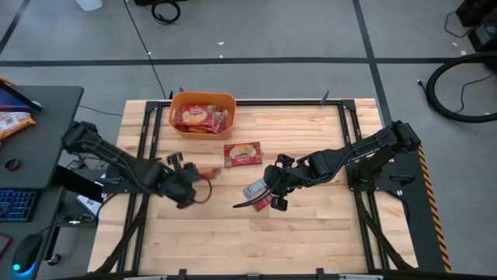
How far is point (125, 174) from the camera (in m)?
0.872
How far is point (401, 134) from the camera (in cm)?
67.5
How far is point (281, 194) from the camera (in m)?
0.777
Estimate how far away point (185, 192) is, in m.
0.688
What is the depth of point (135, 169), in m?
0.656
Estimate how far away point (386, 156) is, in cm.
77.4
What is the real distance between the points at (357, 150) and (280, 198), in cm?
26.7
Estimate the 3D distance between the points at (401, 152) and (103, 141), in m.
0.797
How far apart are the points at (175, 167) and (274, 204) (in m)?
0.348
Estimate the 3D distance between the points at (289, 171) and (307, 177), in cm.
5.8
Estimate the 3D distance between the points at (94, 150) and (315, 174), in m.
0.586
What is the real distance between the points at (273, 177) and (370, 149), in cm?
26.3
